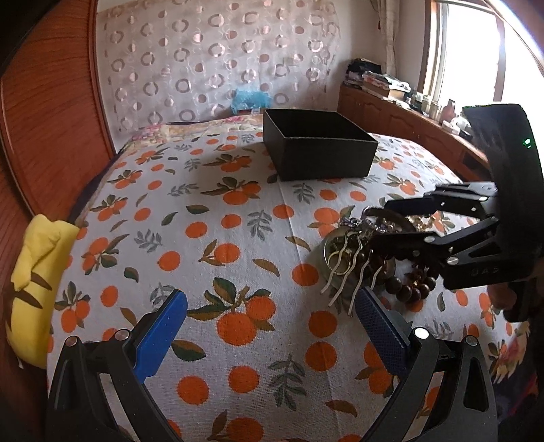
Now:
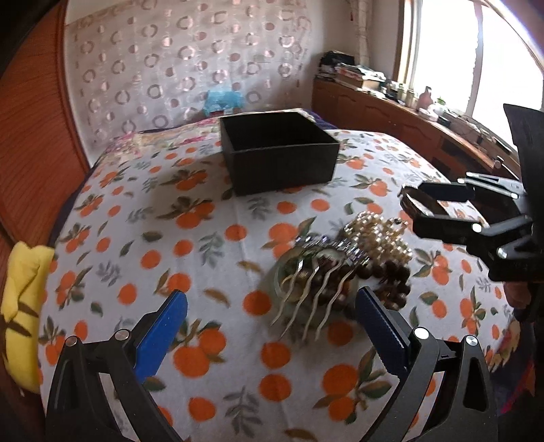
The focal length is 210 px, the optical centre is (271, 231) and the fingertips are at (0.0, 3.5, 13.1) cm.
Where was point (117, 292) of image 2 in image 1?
[157, 258]
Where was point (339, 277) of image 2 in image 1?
[379, 256]
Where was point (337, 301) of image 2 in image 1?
[379, 276]
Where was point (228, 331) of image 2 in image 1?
[277, 299]
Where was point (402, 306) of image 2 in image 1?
[431, 289]
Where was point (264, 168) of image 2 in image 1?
[310, 157]
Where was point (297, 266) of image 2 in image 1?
[343, 243]
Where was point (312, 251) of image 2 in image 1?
[356, 232]
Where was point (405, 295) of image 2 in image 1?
[434, 279]
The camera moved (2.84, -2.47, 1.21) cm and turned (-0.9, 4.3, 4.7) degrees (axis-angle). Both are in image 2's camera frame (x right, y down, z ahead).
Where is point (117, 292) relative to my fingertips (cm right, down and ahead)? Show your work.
In image 1: (157, 258)
Lens distortion: too large to triangulate
Depth ≈ 14.6 cm
Right of the camera ≈ -14.0 cm
Down from the camera ≈ 5.5 cm
From the fingertips = (right, down, depth) − fingertips = (-14.0, 5.5, 14.6) − (0.0, 3.5, 13.1) = (-14.0, 2.0, 1.5) cm
Between the fingers? no
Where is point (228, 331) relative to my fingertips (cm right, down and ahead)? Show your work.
In image 1: (277, 299)
Lens distortion: too large to triangulate
Depth ≈ 13.7 cm
Right of the camera ≈ -3.1 cm
Down from the camera ≈ 7.2 cm
From the fingertips = (right, down, depth) − fingertips = (-3.1, 7.2, 13.7) − (0.0, 3.5, 13.1) = (-3.1, 3.7, 0.6) cm
Between the fingers? no
